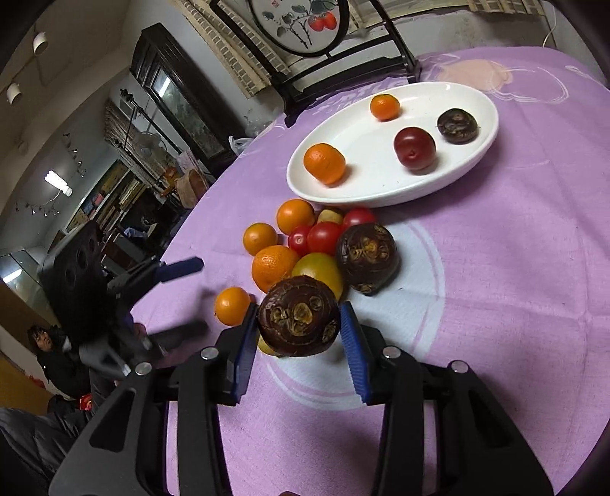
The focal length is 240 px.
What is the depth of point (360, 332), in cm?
9.2
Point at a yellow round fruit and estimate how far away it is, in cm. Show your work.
Location: (318, 266)
Endpoints: (299, 260), (343, 283)
Apparent span = √((343 − 299)² + (283 − 260)²) = 50 px
Actual span ≈ 3.4 cm
Depth = focal length × actual span / apparent span = 240 × 3.4 / 50 = 16.3 cm
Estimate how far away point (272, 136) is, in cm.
54.8
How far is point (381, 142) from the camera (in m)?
0.252
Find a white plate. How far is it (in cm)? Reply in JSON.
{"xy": [376, 179], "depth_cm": 21.4}
